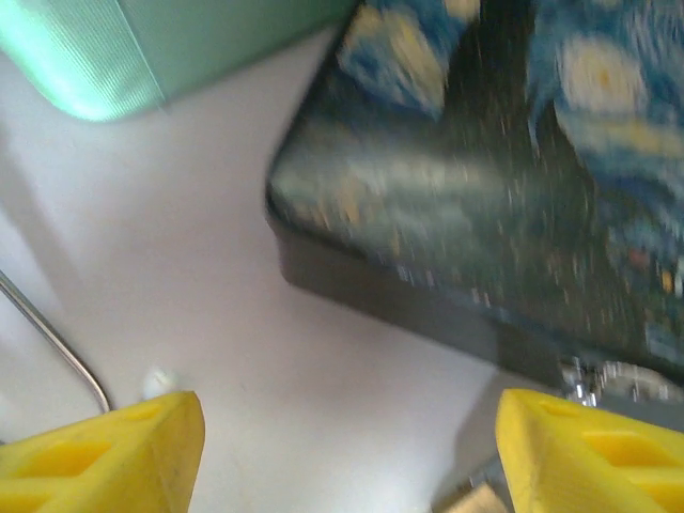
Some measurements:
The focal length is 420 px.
nearer to lens (pixel <360, 363> / pixel <366, 217>) - pixel <366, 217>
pixel <502, 385> depth - 0.19 m
camera range to pixel <471, 145> - 0.13 m
depth at pixel <587, 184> - 0.13 m
